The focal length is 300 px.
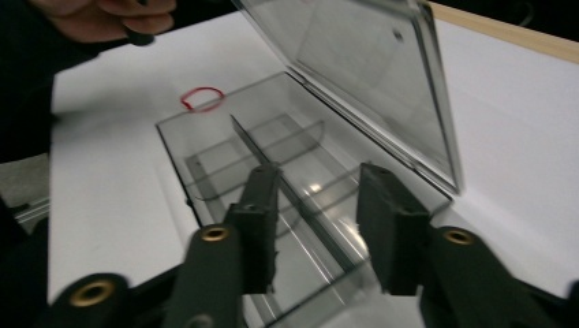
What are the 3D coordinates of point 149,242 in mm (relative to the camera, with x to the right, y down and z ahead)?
(-101, 57, 215)

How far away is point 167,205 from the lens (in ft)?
0.778

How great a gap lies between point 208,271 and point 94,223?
22.3cm

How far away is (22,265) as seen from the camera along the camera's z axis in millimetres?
298

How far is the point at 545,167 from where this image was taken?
0.722ft

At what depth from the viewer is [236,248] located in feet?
0.223

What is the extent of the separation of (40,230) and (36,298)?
12.1 cm

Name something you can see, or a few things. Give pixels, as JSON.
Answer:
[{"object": "small red rubber band", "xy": [202, 97]}]

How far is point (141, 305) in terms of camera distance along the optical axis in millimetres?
67

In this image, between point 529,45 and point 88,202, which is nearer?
point 88,202

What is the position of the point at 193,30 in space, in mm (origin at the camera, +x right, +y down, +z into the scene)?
(-160, -222, 494)

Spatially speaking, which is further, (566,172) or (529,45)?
(529,45)

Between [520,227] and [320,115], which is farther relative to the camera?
[320,115]

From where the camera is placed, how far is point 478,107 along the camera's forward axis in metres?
0.275

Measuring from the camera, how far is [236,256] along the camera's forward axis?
6.5 cm

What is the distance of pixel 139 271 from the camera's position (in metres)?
0.200

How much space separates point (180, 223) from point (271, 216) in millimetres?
165

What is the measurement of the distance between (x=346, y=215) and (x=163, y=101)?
257 millimetres
